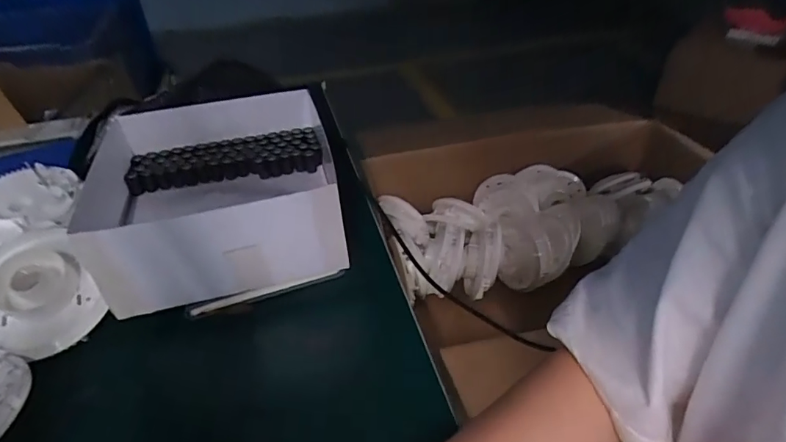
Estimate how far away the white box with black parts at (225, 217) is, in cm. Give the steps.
Edge pixels: (69, 230), (336, 174)
Actual span: about 26.3 cm
Span in the image = sqrt((336 - 69)^2 + (230 - 174)^2) = 273 px
Focal length: about 470 px
Depth = focal length * actual span / span in the image = 470 * 26.3 / 273 = 45.3 cm
